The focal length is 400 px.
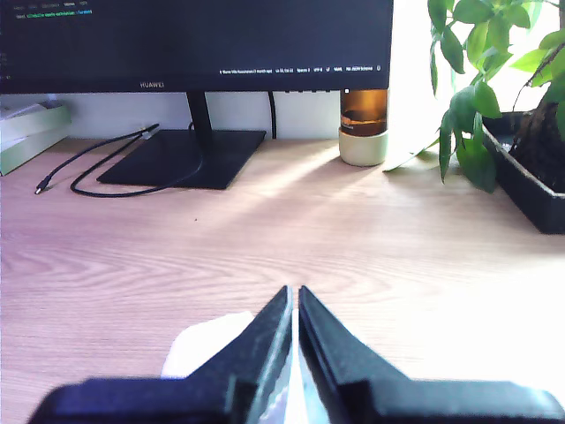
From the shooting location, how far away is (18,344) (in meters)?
0.29

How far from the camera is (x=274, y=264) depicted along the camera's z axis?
351mm

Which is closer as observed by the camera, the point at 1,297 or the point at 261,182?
the point at 1,297

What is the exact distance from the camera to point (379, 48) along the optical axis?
0.41 m

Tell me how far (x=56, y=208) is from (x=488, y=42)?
503mm

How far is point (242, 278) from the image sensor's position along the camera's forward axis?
1.111 feet

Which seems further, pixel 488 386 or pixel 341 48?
pixel 341 48

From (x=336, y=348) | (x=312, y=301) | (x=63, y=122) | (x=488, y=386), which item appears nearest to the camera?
(x=488, y=386)

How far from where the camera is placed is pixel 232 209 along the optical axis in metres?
0.44

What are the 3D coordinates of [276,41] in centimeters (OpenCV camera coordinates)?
(-1.2, -18.4, 42.6)

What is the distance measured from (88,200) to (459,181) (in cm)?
43.4

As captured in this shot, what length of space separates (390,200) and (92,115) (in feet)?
1.65

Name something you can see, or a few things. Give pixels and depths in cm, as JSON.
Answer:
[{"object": "leafy green potted plant", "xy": [481, 97], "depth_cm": 42.0}]

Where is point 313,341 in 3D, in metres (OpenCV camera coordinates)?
(0.006, 0.030, 0.094)

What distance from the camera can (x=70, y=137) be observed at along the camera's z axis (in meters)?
0.68

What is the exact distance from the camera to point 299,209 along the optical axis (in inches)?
16.86

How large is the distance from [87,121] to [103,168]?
0.480 feet

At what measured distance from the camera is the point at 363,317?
0.29 metres
